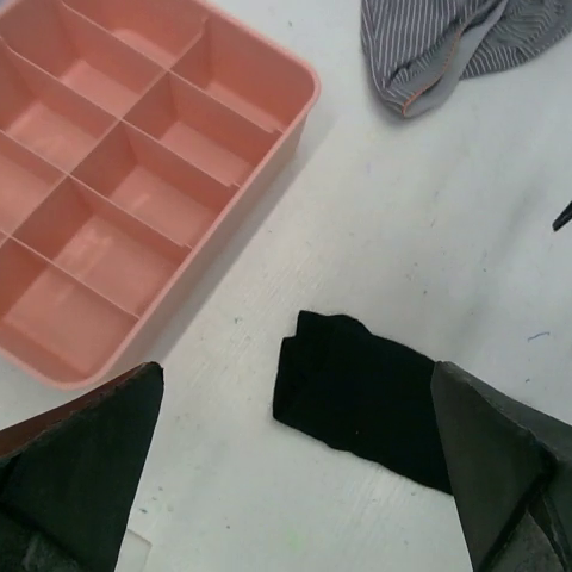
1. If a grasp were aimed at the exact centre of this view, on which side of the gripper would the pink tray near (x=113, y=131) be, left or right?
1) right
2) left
2
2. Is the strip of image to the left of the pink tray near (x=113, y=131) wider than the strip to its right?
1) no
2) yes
1
